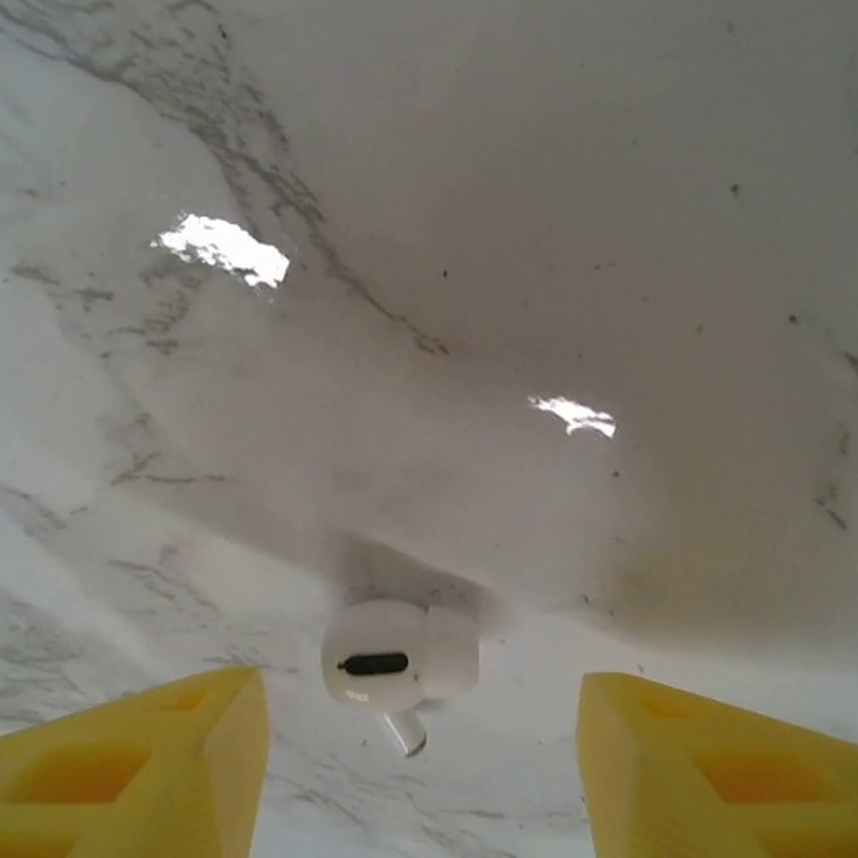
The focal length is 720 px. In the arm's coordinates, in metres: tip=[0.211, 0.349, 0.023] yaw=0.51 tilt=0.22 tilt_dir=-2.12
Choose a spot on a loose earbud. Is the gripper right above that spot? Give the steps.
Loose earbud: pixel (396, 662)
Where the gripper would land: (428, 671)
Error right in the image ≈ -0.004 m
Error up in the image ≈ 0.003 m
Image right, in the arm's axes = (cos(yaw), sin(yaw)) = (cos(0.51), sin(0.51)) = (0.873, 0.488)
Image up, in the arm's axes = (-sin(yaw), cos(yaw)) = (-0.488, 0.873)
Move = error right × image right + error up × image up = -0.004 × (0.873, 0.488) + 0.003 × (-0.488, 0.873) = (-0.005, 0.001) m
Goal = tip + move = (0.211, 0.349) + (-0.005, 0.001) = (0.206, 0.350) m
Distance to move = √((-0.005)² + 0.001²) = 0.005 m
Lined up (within 0.02 m)? 0.005 < 0.02, so yes
